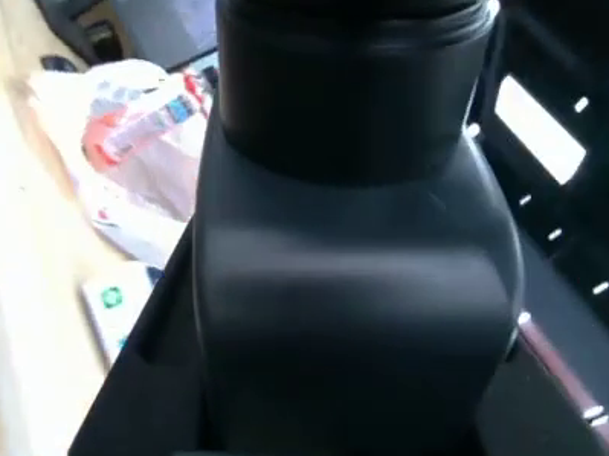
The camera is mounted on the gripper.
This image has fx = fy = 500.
**Question:** What is the distance between the camera and point (351, 151)? (in centimetres)
**Answer:** 6 cm.

**Question:** What is the distance between the camera and point (254, 122)? (in centimetres)
**Answer:** 6 cm.

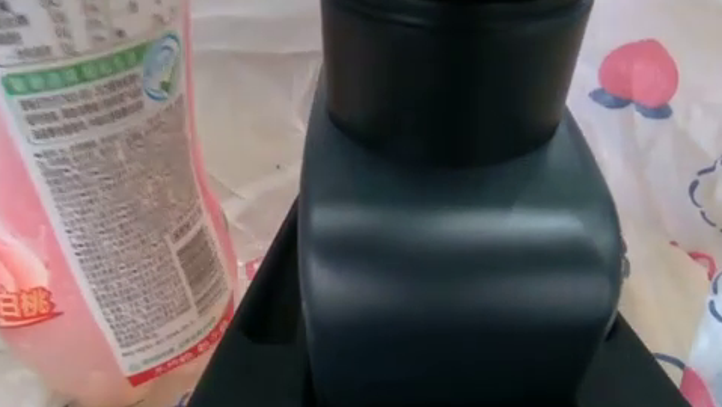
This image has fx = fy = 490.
**Question:** What is the distance between the camera and point (689, 353)? (in centimetres)
**Answer:** 13 cm.

**Question:** What is the distance between the camera and point (712, 281)? (in centimetres)
**Answer:** 14 cm.

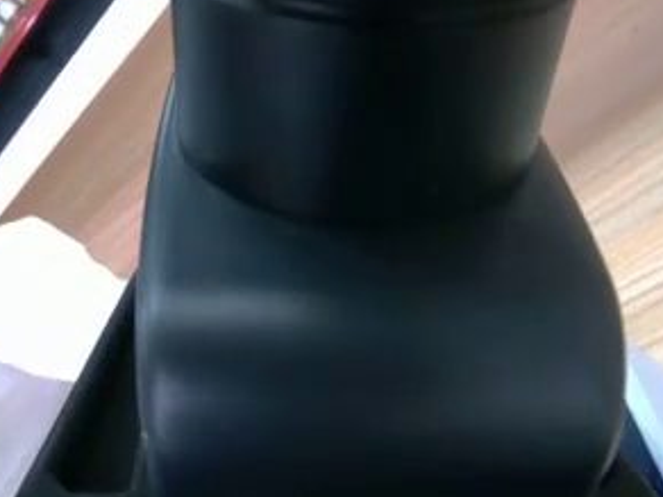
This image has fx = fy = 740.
**Question:** What is the distance between the camera and point (66, 284)? (in centimetres)
**Answer:** 30 cm.

**Question:** What is the distance between the camera and point (468, 130)? (in centimetres)
**Answer:** 6 cm.

